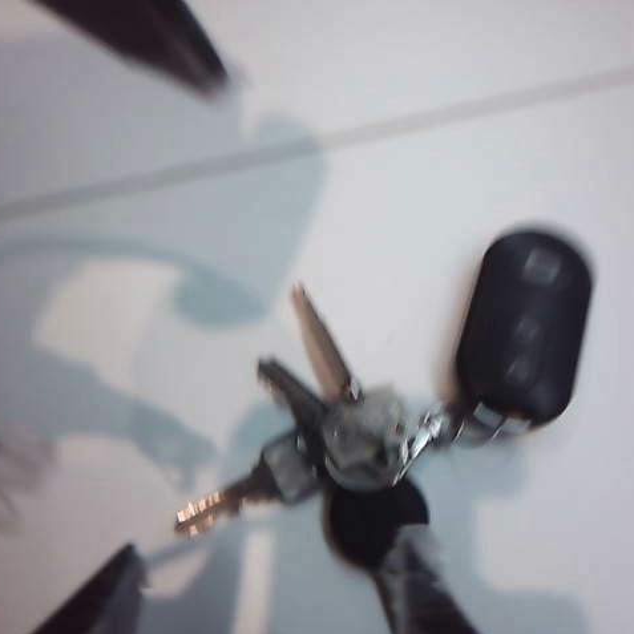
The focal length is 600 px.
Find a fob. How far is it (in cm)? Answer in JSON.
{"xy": [523, 335], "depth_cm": 17.8}
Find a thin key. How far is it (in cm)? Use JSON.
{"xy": [283, 477], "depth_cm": 17.7}
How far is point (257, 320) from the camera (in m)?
0.197
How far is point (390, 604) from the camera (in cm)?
16.6
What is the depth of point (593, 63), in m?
0.242
